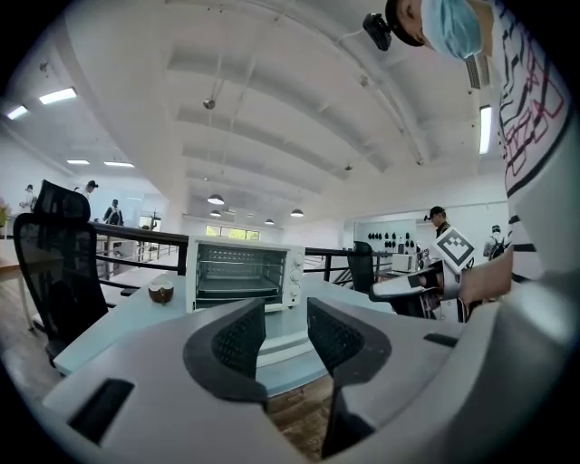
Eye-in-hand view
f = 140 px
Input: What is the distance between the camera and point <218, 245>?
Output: 0.4m
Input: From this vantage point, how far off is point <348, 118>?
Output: 2.2m
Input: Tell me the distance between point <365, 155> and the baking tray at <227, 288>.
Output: 4.1m
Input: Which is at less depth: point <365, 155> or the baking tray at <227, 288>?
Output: The baking tray at <227, 288>
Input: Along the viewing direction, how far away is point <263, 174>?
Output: 4.3m
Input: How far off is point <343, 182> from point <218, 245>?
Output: 5.4m
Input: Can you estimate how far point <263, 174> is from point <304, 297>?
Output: 4.4m
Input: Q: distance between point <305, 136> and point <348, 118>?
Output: 1.1m
